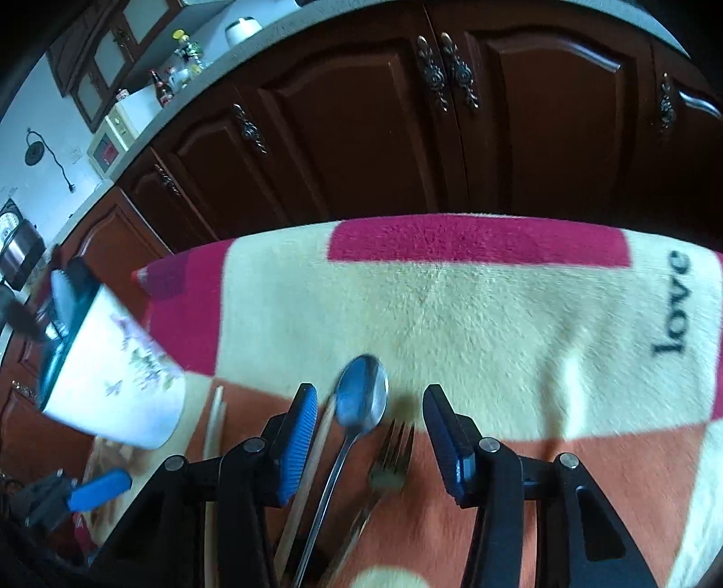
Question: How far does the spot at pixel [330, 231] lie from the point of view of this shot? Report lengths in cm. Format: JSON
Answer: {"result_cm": 15.5}

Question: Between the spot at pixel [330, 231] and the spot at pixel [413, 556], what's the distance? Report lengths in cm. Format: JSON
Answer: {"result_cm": 17.7}

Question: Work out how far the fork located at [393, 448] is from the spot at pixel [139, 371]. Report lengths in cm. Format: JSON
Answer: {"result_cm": 18.4}

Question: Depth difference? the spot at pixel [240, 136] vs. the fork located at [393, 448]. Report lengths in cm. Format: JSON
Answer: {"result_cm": 36.7}

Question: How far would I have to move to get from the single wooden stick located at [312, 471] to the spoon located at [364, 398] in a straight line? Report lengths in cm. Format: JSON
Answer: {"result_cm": 5.0}

